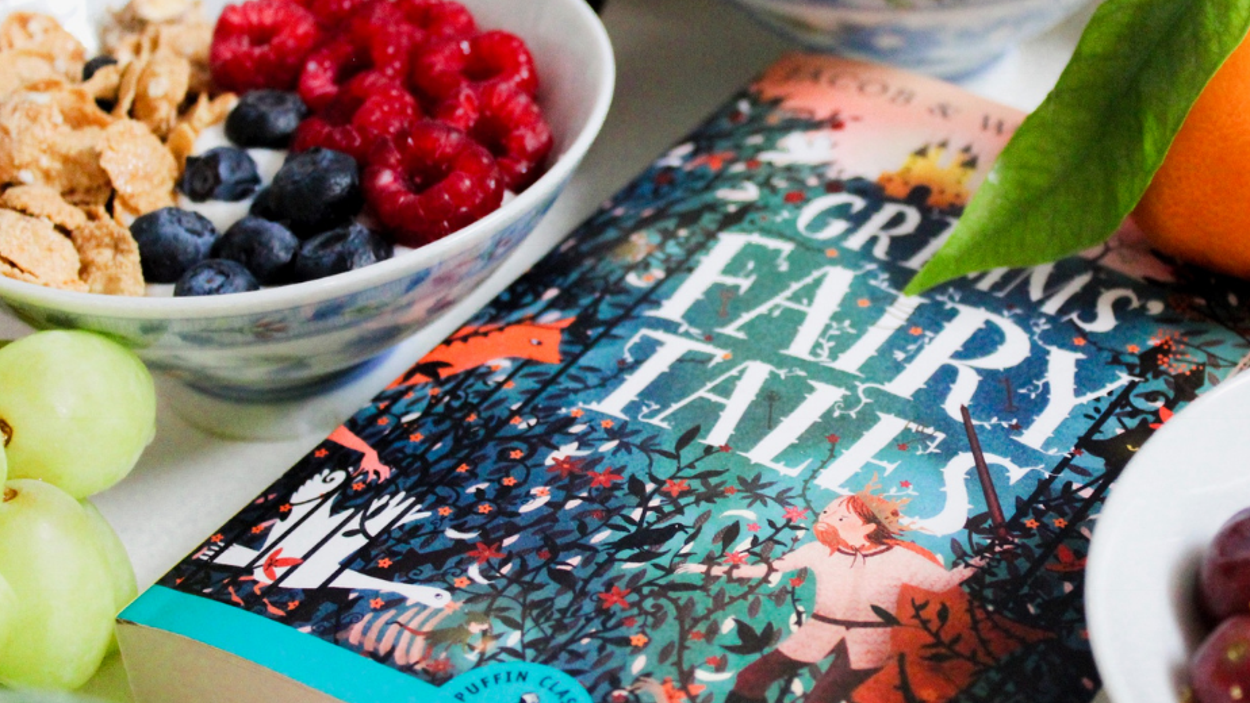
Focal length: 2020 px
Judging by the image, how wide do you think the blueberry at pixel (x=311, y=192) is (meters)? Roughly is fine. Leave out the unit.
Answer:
0.02
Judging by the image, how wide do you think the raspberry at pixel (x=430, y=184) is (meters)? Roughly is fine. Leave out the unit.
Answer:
0.02
